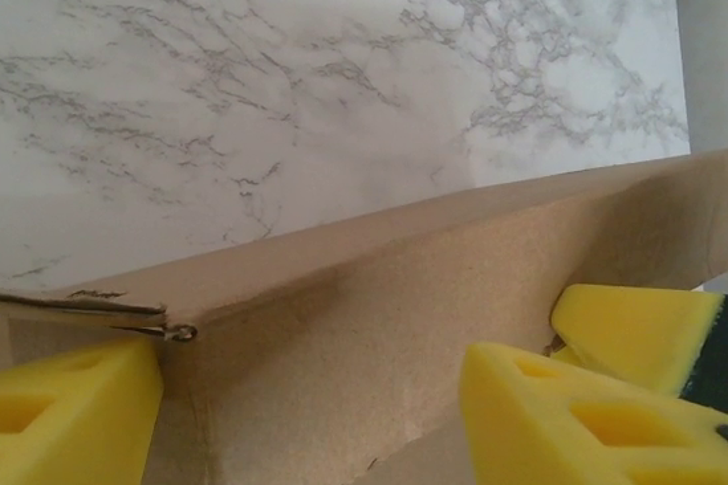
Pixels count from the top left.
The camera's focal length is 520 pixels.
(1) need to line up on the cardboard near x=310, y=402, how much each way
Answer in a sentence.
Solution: The in-plane displacement between the gripper axis and the cardboard near x=310, y=402 amounts to 0 millimetres to the right and 13 millimetres down.
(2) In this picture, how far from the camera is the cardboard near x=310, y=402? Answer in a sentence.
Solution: Judging by eye, the cardboard near x=310, y=402 is 104 millimetres from the camera.
